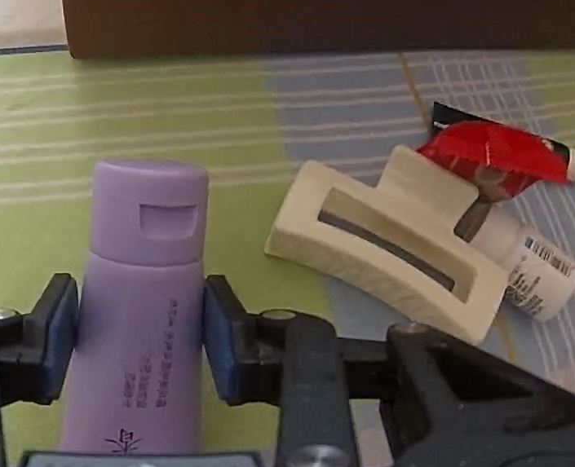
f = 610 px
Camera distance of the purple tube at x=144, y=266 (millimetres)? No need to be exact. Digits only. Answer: 131
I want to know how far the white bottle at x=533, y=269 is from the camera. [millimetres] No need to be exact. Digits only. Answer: 220
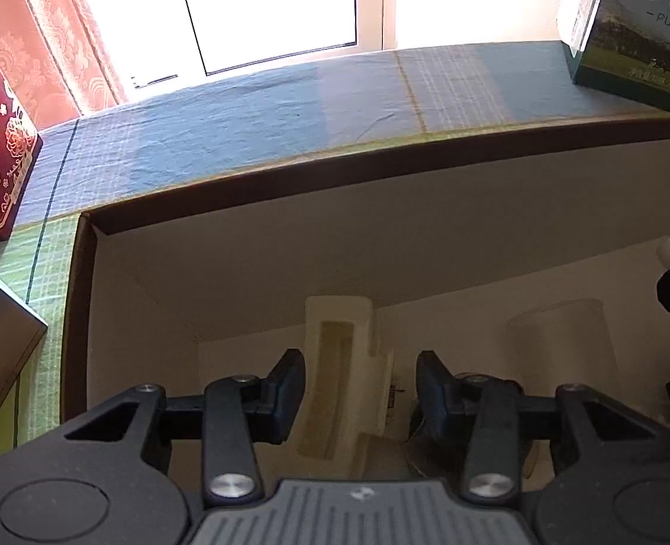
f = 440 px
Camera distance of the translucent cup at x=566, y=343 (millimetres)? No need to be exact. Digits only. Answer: 208
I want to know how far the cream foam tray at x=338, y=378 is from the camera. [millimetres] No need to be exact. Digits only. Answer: 188
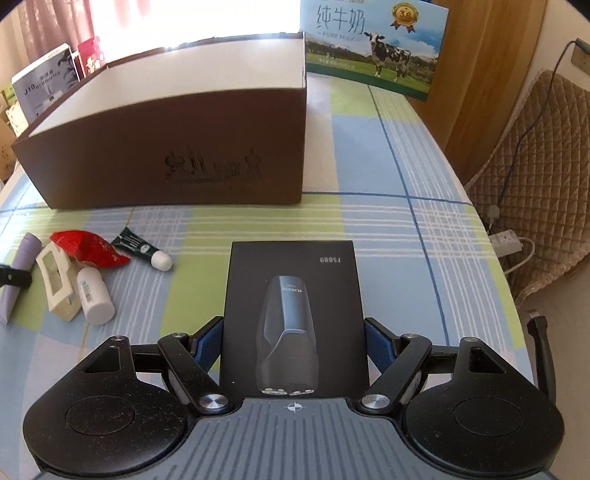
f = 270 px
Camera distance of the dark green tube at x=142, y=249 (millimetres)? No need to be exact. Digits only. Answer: 220
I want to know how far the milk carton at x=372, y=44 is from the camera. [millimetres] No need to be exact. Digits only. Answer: 382
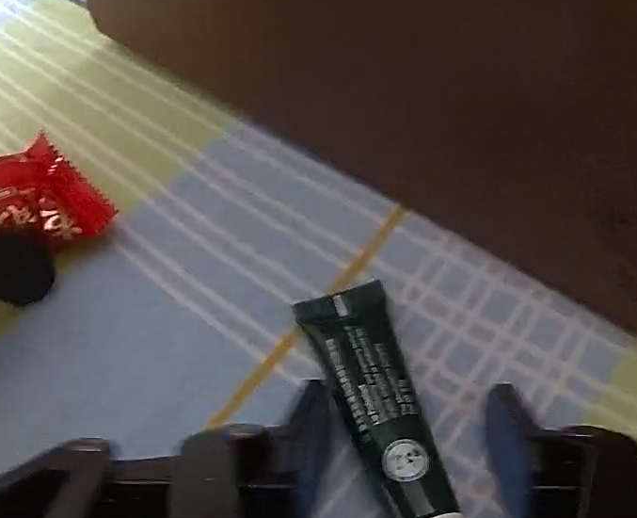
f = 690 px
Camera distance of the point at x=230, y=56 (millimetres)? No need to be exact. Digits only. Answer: 212
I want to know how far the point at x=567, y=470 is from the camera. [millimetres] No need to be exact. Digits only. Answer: 91
